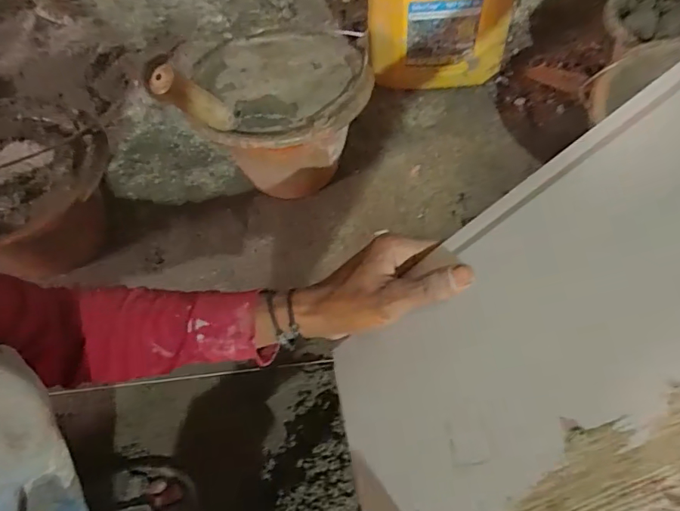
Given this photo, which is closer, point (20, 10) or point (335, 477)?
point (335, 477)

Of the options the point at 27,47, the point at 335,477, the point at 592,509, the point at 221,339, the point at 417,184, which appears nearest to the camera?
the point at 592,509

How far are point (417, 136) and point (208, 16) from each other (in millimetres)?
573

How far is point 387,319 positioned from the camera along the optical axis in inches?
14.00

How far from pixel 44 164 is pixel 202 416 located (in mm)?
400

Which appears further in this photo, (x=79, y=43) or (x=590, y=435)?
(x=79, y=43)

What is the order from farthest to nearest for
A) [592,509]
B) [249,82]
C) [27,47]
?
[27,47] → [249,82] → [592,509]

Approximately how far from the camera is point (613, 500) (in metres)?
0.224

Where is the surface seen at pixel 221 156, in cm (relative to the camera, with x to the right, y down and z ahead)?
(-20.8, -17.4, 83.4)

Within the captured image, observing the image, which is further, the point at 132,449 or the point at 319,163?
the point at 319,163

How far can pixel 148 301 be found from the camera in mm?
404

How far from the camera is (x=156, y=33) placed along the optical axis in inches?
39.84

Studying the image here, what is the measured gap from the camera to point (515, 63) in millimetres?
896

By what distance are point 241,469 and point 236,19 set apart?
35.44 inches

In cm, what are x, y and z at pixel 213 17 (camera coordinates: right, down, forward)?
(-27.5, -51.7, 103.6)

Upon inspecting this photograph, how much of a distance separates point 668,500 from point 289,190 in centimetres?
67.5

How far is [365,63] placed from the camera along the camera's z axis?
0.678 m

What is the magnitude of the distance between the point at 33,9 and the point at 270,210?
786 millimetres

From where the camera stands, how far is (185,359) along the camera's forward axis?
0.399 m

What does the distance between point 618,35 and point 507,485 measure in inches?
28.42

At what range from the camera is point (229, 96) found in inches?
26.93

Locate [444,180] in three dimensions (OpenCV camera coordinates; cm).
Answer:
(16.9, -12.1, 76.9)

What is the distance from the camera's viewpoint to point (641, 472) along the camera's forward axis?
8.69 inches
